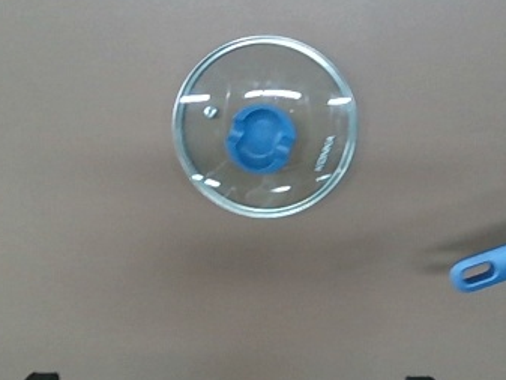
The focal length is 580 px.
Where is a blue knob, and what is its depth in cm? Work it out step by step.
Pixel: (262, 137)
Edge pixels: (250, 172), (271, 106)
Size in pixels = sqrt((271 - 250)^2 + (172 - 106)^2) = 69 px
Physical size ≈ 6.0 cm
Distance = focal length * physical size / size in pixels = 580 * 6.0 / 69 = 50.4 cm
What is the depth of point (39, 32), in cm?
53.4
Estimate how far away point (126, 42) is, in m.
0.534
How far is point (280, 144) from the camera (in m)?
0.502
